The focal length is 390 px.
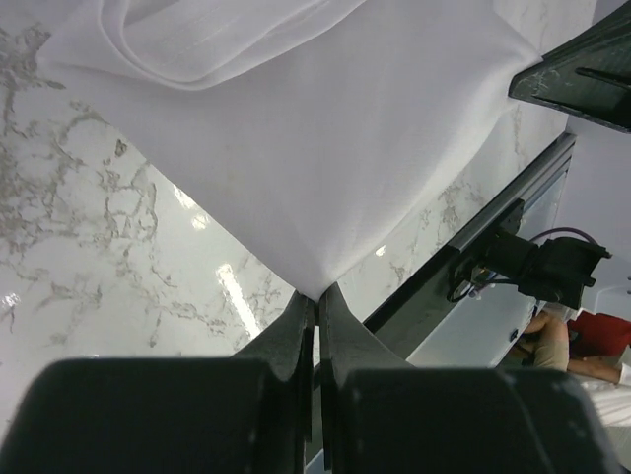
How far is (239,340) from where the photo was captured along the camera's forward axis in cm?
30.8

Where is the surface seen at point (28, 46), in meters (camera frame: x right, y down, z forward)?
(-0.119, -0.077, 0.155)

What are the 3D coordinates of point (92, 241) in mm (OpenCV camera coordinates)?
(-120, 2, 201)

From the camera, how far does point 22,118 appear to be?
6.39 inches

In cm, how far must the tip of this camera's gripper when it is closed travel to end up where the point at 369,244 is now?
2.6

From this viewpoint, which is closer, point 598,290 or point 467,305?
point 598,290

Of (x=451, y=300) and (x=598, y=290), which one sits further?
(x=451, y=300)

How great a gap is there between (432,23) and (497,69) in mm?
45

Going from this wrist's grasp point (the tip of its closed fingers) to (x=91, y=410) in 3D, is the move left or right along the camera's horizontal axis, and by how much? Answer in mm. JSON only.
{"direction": "left", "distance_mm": 17}

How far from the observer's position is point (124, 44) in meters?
0.17

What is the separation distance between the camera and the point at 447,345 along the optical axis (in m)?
0.66

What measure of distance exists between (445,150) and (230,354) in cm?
22.6

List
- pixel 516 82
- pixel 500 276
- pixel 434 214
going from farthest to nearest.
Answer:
pixel 500 276
pixel 434 214
pixel 516 82

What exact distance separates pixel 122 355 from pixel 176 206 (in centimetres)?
10.1

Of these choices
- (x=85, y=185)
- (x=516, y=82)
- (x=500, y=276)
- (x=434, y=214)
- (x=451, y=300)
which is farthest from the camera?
(x=500, y=276)

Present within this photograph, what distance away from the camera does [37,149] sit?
170 mm

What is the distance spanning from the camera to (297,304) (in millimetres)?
114

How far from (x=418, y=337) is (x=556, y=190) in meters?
0.44

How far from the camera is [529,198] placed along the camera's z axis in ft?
2.13

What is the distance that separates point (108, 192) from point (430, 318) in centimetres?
46.6

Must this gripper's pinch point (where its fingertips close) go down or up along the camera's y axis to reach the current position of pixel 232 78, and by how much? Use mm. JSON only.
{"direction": "up", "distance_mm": 94}

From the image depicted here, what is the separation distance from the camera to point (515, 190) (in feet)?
1.94

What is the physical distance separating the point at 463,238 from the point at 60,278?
46.7cm

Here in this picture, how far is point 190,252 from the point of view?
24.5 cm

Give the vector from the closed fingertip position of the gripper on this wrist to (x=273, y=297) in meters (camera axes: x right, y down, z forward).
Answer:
(-0.037, 0.030, 0.167)

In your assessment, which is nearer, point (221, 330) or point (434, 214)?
point (221, 330)

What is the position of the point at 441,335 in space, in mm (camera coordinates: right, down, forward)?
(191, 154, 614)
